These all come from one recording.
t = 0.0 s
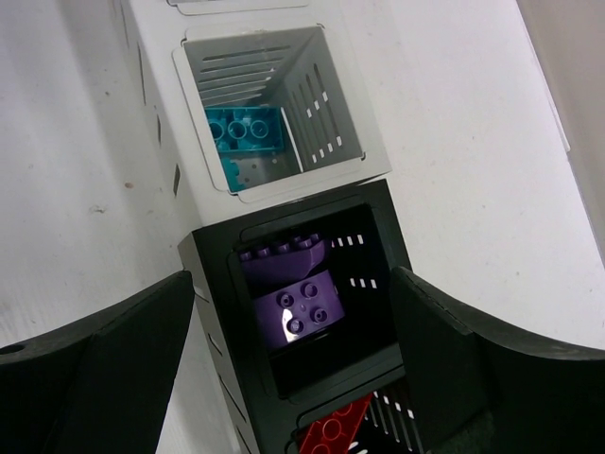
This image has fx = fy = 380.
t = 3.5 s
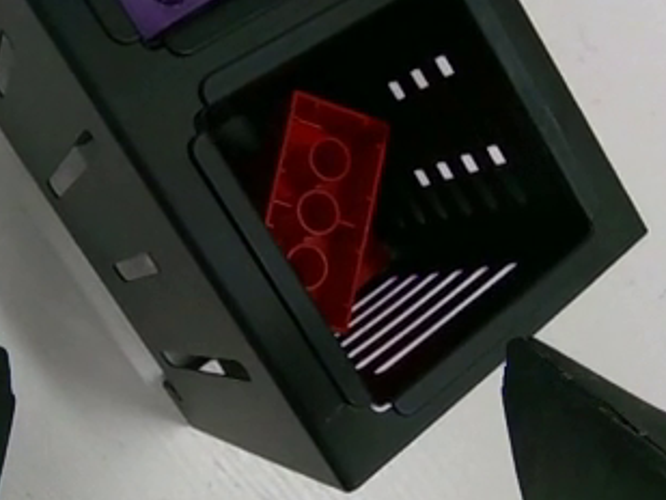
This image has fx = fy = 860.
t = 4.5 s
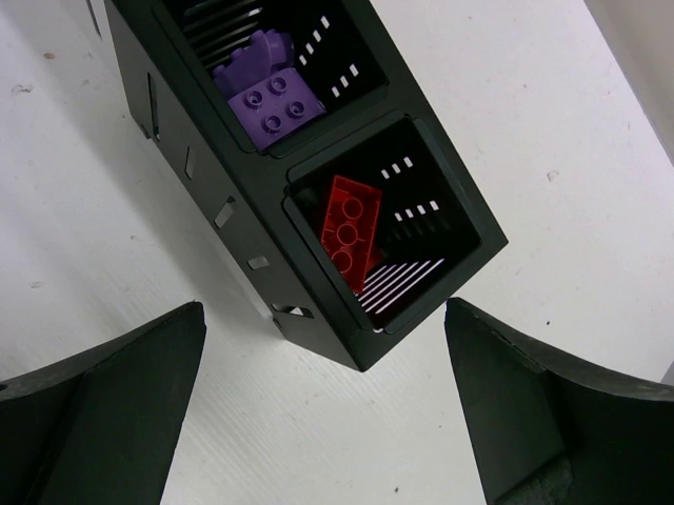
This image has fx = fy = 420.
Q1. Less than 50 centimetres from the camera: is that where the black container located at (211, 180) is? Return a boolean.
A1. True

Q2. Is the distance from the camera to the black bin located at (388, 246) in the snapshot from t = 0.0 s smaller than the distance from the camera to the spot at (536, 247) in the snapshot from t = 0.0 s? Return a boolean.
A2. True

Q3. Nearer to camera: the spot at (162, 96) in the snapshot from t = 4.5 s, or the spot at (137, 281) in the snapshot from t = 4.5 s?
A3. the spot at (162, 96) in the snapshot from t = 4.5 s

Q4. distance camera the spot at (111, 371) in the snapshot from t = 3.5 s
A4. Close to 29.1 centimetres.

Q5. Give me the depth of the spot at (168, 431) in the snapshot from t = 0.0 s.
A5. 26.9 centimetres from the camera.

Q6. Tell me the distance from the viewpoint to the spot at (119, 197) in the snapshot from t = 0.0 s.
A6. 27.2 centimetres or so.

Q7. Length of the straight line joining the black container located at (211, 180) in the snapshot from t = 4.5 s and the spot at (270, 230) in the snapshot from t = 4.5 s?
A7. 4.8 centimetres or so.

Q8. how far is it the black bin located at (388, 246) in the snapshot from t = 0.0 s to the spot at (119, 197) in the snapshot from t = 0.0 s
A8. About 19.7 centimetres, straight-line.

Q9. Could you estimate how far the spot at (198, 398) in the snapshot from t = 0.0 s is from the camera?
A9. Approximately 27.8 centimetres.

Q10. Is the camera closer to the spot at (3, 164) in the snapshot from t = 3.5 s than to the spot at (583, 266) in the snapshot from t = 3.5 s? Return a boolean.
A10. False

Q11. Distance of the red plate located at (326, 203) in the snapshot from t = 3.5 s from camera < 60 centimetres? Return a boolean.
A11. True

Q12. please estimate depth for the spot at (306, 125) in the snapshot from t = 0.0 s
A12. Close to 24.6 centimetres.

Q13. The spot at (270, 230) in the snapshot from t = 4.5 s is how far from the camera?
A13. 17.2 centimetres.

